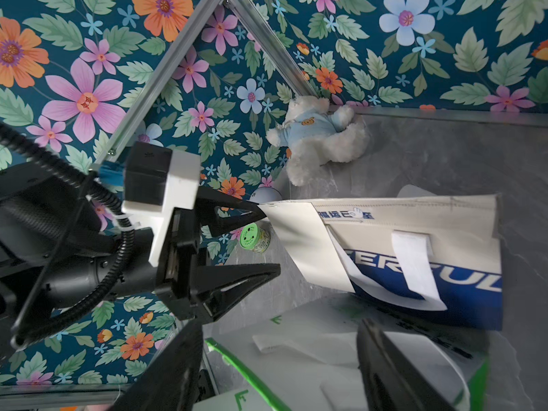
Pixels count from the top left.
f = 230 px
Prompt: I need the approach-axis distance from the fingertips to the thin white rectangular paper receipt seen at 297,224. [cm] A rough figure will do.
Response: Moving straight along its axis, the tool tip reaches the level of the thin white rectangular paper receipt seen at 297,224 after 14 cm.

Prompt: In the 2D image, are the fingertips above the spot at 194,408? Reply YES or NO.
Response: YES.

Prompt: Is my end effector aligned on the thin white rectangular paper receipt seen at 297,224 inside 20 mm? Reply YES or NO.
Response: NO.

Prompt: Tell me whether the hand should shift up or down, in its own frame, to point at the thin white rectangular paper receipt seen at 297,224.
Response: In the gripper frame, the vertical direction toward the thin white rectangular paper receipt seen at 297,224 is down.

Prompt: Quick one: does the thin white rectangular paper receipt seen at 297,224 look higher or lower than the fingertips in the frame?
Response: In the frame, the thin white rectangular paper receipt seen at 297,224 appears higher than the fingertips.

